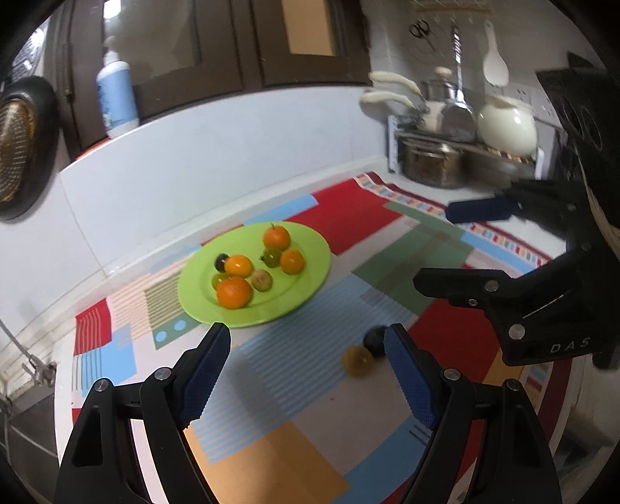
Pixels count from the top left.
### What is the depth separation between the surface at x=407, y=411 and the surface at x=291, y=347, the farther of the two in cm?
6.9

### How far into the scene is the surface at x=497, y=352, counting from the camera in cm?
17.4

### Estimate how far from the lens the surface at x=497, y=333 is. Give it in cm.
6.6

